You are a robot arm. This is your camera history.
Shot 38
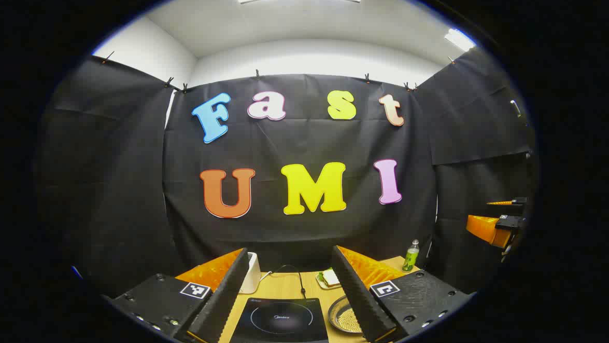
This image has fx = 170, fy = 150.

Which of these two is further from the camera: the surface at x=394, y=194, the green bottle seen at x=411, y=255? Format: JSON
{"answer": "surface at x=394, y=194"}
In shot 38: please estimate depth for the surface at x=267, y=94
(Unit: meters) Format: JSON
{"answer_m": 0.872}
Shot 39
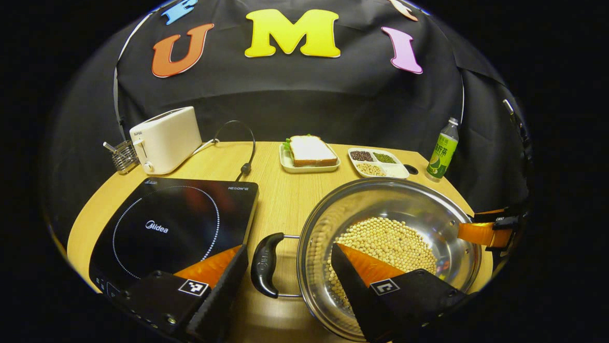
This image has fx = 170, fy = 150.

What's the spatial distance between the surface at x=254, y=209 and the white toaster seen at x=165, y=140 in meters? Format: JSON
{"answer_m": 0.311}
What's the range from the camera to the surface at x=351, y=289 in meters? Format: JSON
{"answer_m": 0.085}
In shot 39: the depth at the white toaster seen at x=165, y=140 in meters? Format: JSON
{"answer_m": 0.289}
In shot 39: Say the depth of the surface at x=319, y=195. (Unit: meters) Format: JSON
{"answer_m": 0.305}
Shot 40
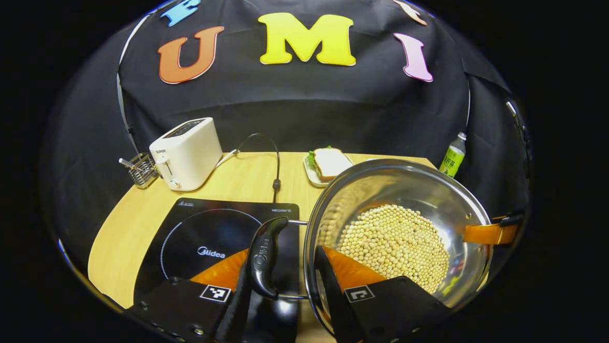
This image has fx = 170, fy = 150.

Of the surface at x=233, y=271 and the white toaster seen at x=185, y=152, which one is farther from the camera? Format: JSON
{"answer": "white toaster seen at x=185, y=152"}
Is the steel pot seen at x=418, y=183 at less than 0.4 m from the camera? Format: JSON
{"answer": true}
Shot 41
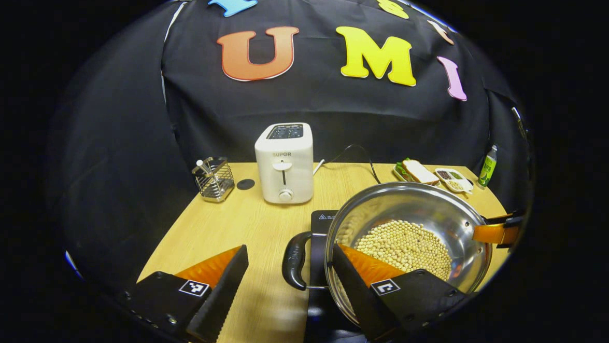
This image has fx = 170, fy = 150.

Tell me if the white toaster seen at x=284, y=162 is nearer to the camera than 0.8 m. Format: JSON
{"answer": true}
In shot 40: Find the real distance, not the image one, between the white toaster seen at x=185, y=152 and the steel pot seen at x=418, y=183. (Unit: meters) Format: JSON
{"answer_m": 0.458}
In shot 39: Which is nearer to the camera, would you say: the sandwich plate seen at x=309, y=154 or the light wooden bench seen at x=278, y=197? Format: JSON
{"answer": "light wooden bench"}
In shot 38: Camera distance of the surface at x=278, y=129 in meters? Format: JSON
{"answer_m": 0.858}
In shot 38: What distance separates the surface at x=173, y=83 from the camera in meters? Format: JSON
{"answer_m": 0.751}
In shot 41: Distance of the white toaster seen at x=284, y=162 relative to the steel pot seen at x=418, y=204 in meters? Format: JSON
{"answer_m": 0.257}
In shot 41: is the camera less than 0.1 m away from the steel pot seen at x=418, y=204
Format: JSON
{"answer": false}
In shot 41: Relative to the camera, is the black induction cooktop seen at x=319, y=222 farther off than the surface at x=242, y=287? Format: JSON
{"answer": true}
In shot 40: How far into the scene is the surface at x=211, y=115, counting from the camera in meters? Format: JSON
{"answer_m": 0.512}
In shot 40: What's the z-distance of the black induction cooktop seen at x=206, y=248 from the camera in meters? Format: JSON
{"answer_m": 0.192}
